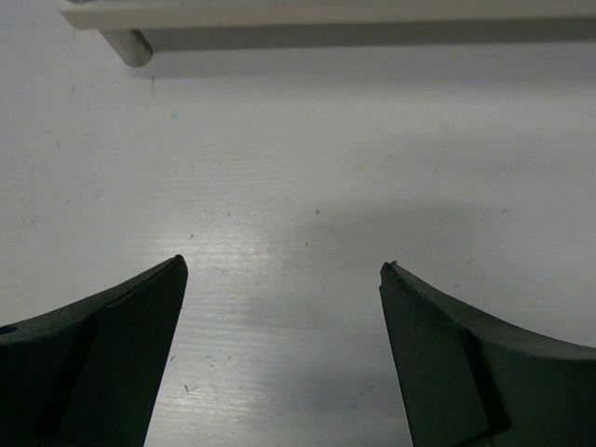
### quick q: the point at <430, 197> farther from cam than the point at <118, 386>?
Yes.

### Tell me by how much the point at <108, 94> is farther from the camera than the point at <98, 311>. [cm]
18.9 centimetres.

### The point at <33, 395> is less than 10 centimetres from camera, true?
Yes.

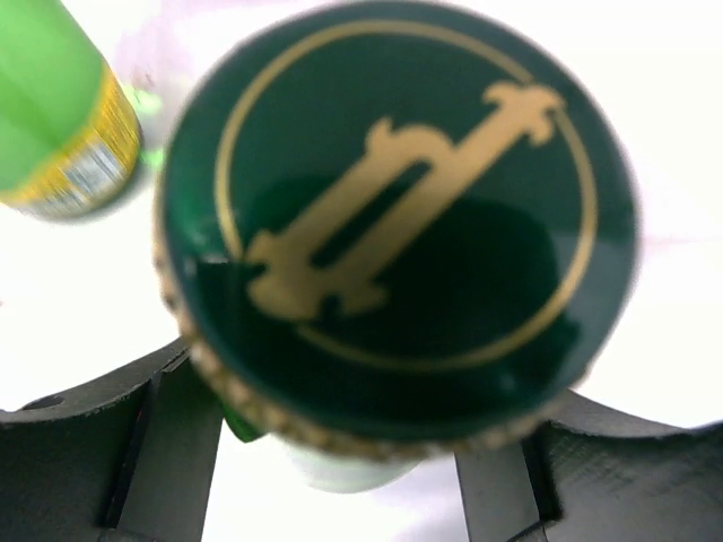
### Tell me by how much the point at <712, 300> is farther from the camera than the point at <103, 133>. [cm]
7.4 centimetres.

### The point at <206, 475> is less than 16 centimetres from camera, true?
Yes.

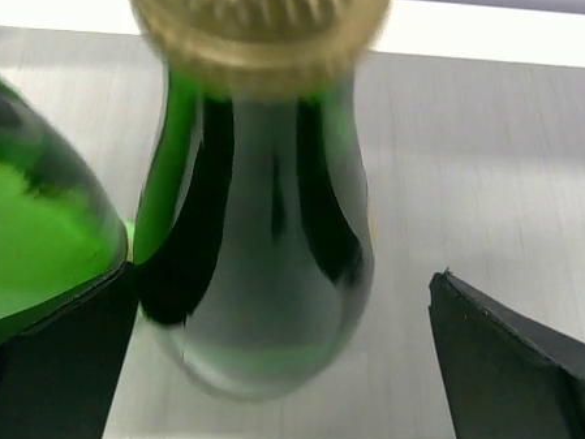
### The point at <93, 100> is less than 50 centimetres from camera, true?
Yes.

